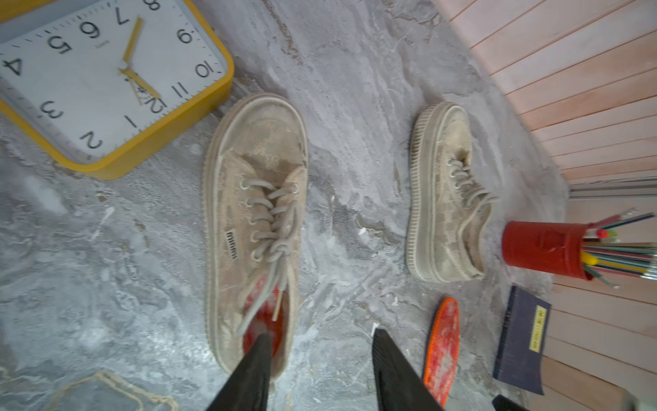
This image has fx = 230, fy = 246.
Q: If the arm picks up objects in order from the right of the image to the left, which does it grab first, the beige sneaker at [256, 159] or the red-orange insole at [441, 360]?
A) the red-orange insole B) the beige sneaker
A: A
Q: Drawing a vertical line through the beige sneaker, how many of the red-orange insole and the beige sneaker lie strictly to its right in the picture: one or none?
A) none B) one
A: B
Q: If a level laser beam moves upward across the image from its bottom, which of the beige sneaker or the red-orange insole does it cross first?
A) the beige sneaker B) the red-orange insole
A: B
Q: Scanning the photo bottom row first and moving up, which gets encountered earlier, the beige sneaker or the red-orange insole?
A) the red-orange insole B) the beige sneaker
A: A
